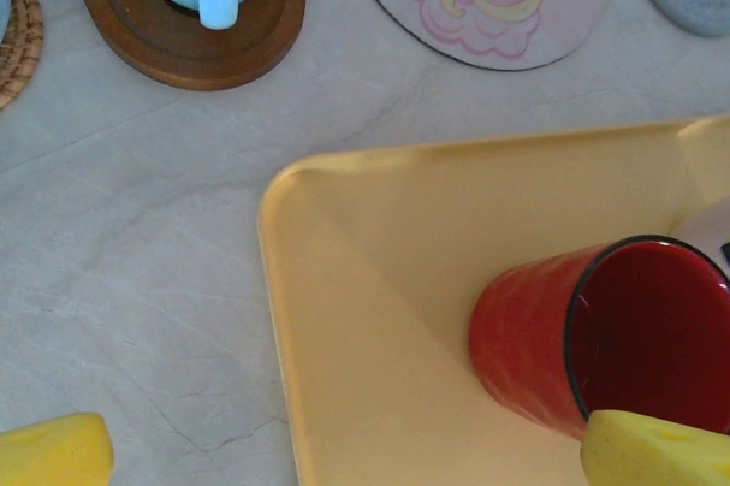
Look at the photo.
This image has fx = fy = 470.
If the photo were mistakenly rotated 180 degrees and then flipped left-to-right, which side of centre would the red cup be on, right or left? right
With pixel columns counted from the left edge, is the brown wooden coaster at (156, 41)'s column minus the centre column negative or positive? negative
